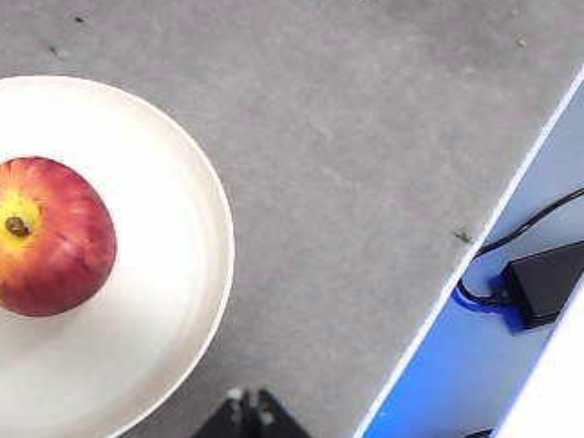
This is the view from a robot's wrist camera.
Prompt: How far off is the spot at (161, 15) from whoever took this picture in meters? Reply in plain English.
Response: Relative to the camera, the spot at (161, 15) sits at a depth of 0.476 m.

Prompt: How far off is the spot at (37, 324) from whoever took this picture in meters? Reply in plain English.
Response: Relative to the camera, the spot at (37, 324) sits at a depth of 0.392 m.

Prompt: How far off is the spot at (176, 165) from whoever took this picture in meters? Reply in plain English.
Response: Relative to the camera, the spot at (176, 165) sits at a depth of 0.417 m.

Prompt: How far off is the spot at (329, 53) from whoever took this picture in meters? Reply in plain English.
Response: Relative to the camera, the spot at (329, 53) sits at a depth of 0.468 m.

Prompt: How far off is the spot at (355, 241) from whoever took this picture in meters? Reply in plain English.
Response: Relative to the camera, the spot at (355, 241) sits at a depth of 0.419 m.

Prompt: How far off is the spot at (395, 161) from whoever took this picture in meters? Reply in plain English.
Response: Relative to the camera, the spot at (395, 161) sits at a depth of 0.440 m.

Prompt: Distance from the spot at (329, 53) to the spot at (37, 324) in meters? Reply in plain English.
Response: A string stretched from the spot at (37, 324) to the spot at (329, 53) would measure 0.218 m.

Prompt: Tell me the distance from the viewpoint to the spot at (407, 118). Measure in meters. Reply in plain English.
Response: From where the picture was taken, the spot at (407, 118) is about 0.452 m away.

